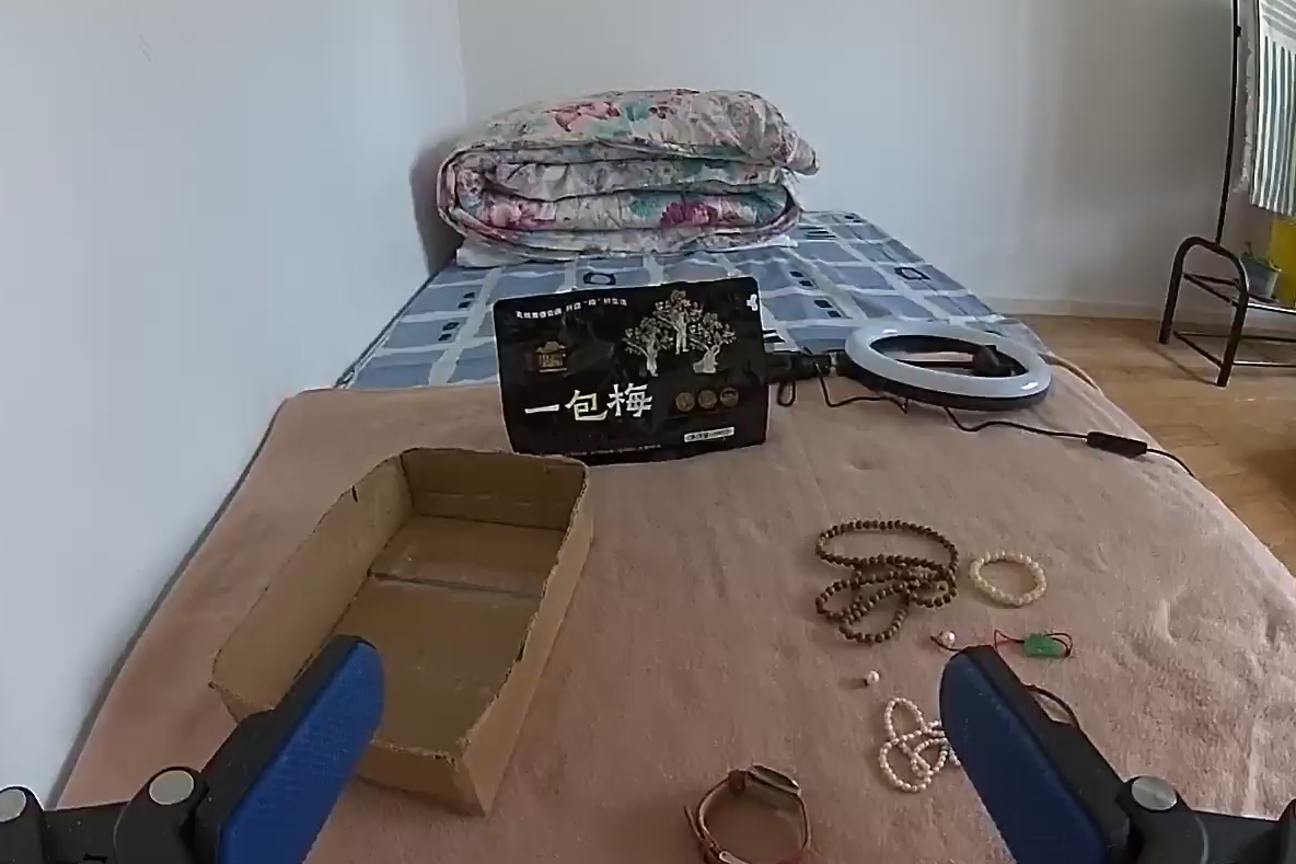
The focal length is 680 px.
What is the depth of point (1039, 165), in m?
1.664
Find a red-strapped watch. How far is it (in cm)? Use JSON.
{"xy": [759, 784], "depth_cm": 30.7}
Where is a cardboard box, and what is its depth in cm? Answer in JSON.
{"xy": [448, 561], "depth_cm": 48.0}
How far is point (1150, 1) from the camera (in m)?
1.344
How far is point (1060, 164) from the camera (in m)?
1.657
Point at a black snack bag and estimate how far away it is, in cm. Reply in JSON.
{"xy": [612, 373], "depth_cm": 58.8}
